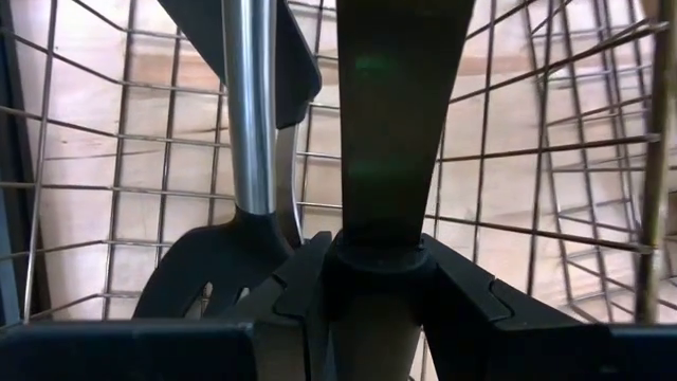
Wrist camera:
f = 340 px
Looking at this photo, what's the depth of the dark utensil handle near (397, 116) in centimeters? Use a full sentence.
In this image, the depth of the dark utensil handle near (397, 116) is roughly 6.5 cm.
From where this photo was taken, how far away is the slotted spatula near (217, 269) in centimeters? Use a full sentence.
By my estimate, the slotted spatula near (217, 269) is 12.9 cm from the camera.
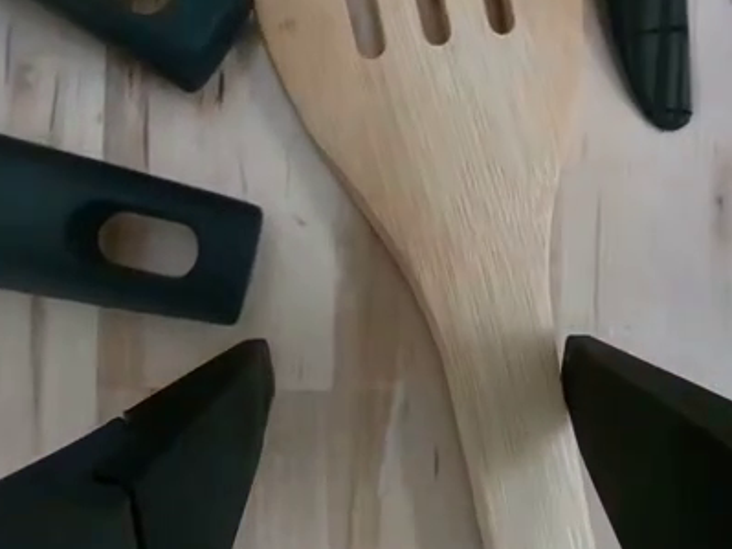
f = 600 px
Looking at this photo, what's the depth of the surface at (380, 476) in centimeters? Use a full sentence.
In this image, the depth of the surface at (380, 476) is roughly 11.4 cm.
From where this photo was taken, how far away is the slotted wooden spatula near (457, 168) in centimeters? Use a full sentence.
By my estimate, the slotted wooden spatula near (457, 168) is 10.9 cm from the camera.
